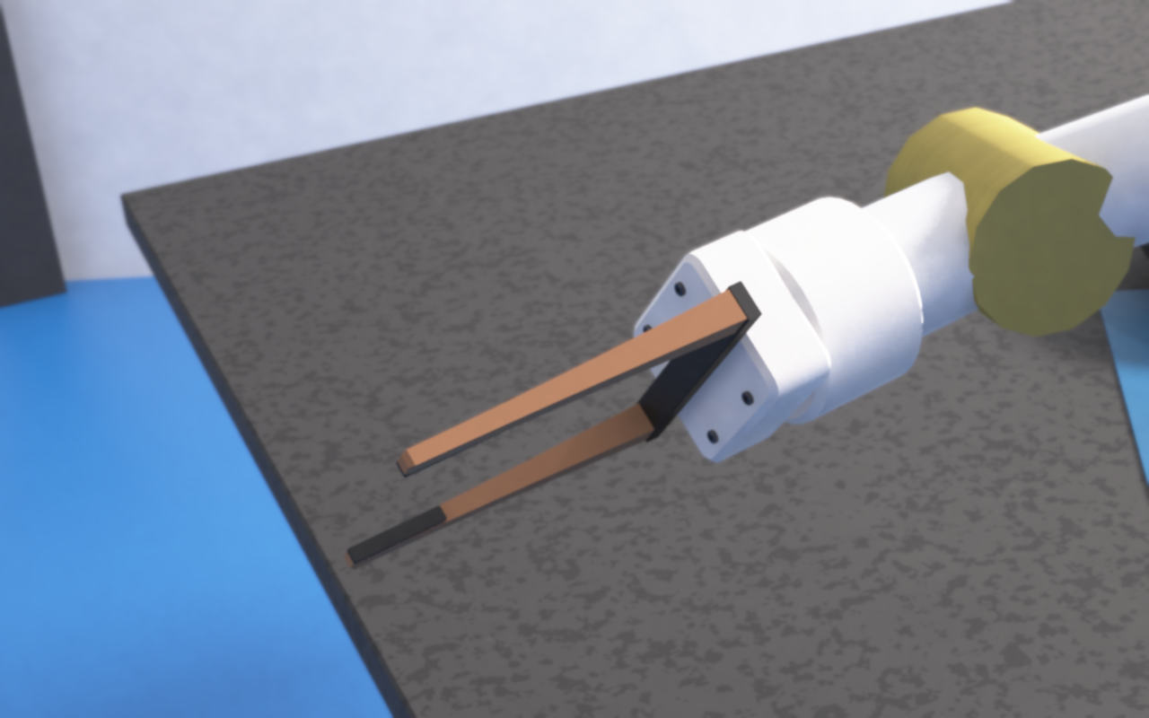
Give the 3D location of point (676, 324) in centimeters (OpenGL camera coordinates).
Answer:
(3.2, 1.1, -63.3)

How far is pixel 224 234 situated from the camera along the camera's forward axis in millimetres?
1458

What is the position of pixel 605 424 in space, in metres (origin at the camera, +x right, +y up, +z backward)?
(0.011, -0.023, -0.716)

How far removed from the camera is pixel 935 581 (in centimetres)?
91.5

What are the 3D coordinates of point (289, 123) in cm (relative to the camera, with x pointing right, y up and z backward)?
(-53.8, 44.4, -383.2)

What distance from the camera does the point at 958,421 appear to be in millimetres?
1058

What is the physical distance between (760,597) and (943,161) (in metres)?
0.258

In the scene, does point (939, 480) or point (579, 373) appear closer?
point (579, 373)

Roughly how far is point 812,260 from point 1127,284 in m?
0.572

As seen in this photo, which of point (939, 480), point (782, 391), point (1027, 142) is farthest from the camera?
point (939, 480)

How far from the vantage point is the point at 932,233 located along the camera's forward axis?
2.321 feet

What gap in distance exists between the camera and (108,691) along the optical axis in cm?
260.9

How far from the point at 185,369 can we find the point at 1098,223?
296.4 cm

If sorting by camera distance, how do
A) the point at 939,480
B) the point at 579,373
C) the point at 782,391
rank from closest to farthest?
the point at 579,373
the point at 782,391
the point at 939,480

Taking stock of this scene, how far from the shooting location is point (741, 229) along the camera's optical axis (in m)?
1.350

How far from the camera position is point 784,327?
0.664 meters

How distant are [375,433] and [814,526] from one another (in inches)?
10.76

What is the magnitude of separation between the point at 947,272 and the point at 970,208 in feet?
0.084

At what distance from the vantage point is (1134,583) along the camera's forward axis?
0.894 metres

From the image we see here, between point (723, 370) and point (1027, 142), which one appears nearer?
point (723, 370)

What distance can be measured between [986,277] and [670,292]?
117 millimetres

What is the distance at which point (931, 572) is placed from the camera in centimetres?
92.3
